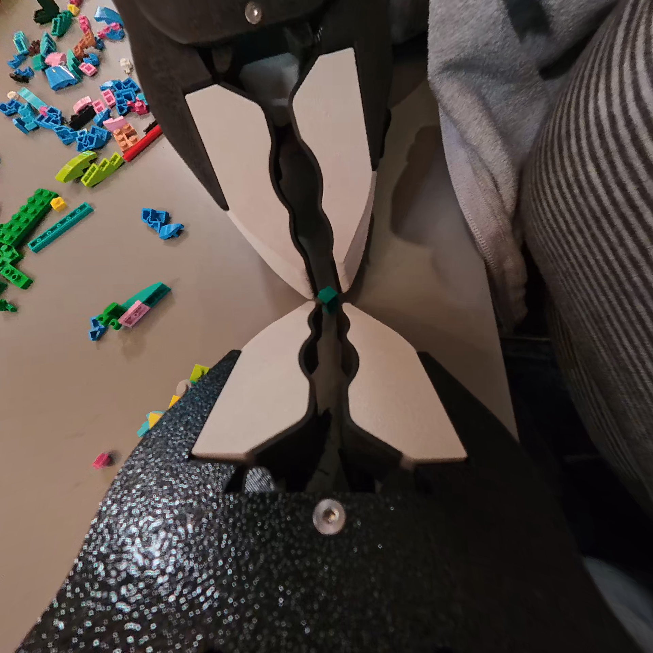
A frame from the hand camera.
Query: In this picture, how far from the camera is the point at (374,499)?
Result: Around 5.2 cm.
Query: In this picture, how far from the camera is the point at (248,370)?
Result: Around 8.7 cm.
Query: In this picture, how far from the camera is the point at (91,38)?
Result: Around 24.5 cm.
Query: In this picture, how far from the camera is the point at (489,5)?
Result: Around 10.5 cm.
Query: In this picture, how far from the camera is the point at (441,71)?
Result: Around 12.2 cm.
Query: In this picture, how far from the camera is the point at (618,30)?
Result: Around 9.3 cm.
